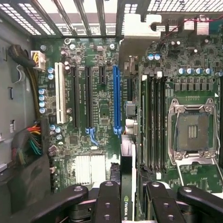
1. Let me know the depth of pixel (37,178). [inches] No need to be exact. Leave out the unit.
9
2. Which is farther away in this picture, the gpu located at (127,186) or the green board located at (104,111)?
green board
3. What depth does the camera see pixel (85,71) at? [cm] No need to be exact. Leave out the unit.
27
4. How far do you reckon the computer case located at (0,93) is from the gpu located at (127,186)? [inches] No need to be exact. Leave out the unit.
6
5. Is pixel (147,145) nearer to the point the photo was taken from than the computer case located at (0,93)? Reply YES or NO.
NO.
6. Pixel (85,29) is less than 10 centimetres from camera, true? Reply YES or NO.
NO.
